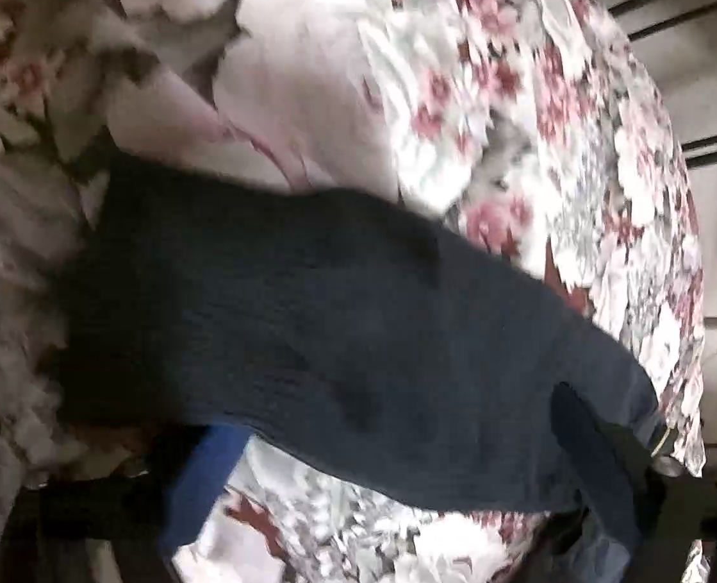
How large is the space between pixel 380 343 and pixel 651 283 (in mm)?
283

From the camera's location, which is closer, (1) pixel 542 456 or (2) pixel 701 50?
(1) pixel 542 456

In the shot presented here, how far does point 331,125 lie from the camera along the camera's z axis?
113mm

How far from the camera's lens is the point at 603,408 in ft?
0.732

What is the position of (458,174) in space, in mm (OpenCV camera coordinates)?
(39, -47, 149)

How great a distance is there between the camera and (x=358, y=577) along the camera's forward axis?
0.133 meters

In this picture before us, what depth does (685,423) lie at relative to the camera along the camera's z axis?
33.9 cm

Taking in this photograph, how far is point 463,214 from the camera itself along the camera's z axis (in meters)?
0.157

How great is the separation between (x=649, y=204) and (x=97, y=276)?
346mm

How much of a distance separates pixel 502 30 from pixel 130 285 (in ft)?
0.554

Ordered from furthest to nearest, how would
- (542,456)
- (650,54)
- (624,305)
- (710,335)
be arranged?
(710,335) → (650,54) → (624,305) → (542,456)

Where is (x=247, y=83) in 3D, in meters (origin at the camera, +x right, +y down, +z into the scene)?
(-0.032, -0.057, 0.095)

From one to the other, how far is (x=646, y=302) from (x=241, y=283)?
324 mm

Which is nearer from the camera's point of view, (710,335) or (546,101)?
(546,101)

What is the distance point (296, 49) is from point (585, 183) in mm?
179

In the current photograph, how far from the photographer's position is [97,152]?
7.7 cm

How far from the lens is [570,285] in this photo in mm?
201

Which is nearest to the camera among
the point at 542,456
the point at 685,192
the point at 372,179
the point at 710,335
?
the point at 372,179

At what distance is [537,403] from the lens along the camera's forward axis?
0.577ft

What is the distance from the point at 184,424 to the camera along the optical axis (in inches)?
3.40

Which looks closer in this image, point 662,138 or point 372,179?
point 372,179

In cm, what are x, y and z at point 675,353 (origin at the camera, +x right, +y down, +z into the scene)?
(33.4, 7.0, 31.6)

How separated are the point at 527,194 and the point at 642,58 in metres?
0.763
